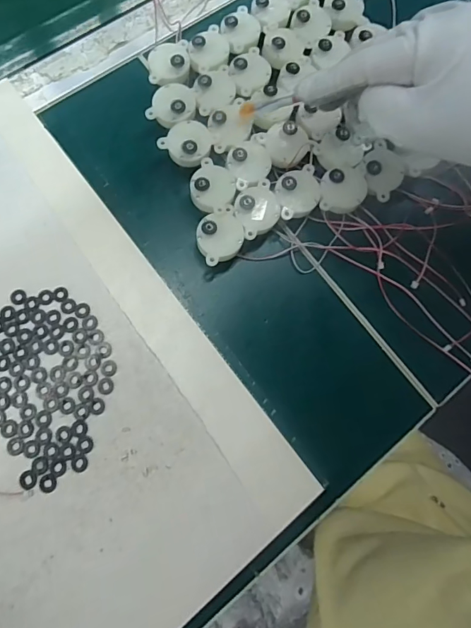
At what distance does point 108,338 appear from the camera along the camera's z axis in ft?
0.979

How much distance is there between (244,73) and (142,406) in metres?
0.253

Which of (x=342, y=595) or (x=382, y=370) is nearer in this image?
(x=342, y=595)

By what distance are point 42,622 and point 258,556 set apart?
129 millimetres

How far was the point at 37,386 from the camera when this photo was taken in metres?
0.288

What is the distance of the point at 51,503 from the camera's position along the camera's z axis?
0.281 m

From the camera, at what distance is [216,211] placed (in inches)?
11.65

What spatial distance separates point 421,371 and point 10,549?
28.4 cm

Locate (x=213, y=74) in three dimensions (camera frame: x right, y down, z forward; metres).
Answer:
(-0.018, -0.185, 0.309)

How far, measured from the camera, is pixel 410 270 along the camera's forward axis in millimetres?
330

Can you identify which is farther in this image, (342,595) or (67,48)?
(67,48)

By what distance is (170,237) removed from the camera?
0.313m

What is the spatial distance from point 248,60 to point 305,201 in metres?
0.123

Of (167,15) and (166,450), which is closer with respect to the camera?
(166,450)

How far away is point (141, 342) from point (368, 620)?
194mm

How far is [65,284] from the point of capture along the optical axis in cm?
29.9

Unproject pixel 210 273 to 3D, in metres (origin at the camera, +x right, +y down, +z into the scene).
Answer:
(-0.020, -0.033, 0.314)

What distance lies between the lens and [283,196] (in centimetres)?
30.4

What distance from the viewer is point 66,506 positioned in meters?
0.282

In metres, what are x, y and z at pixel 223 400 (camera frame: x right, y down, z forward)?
(-0.010, 0.053, 0.304)

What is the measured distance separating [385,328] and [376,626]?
0.166 meters
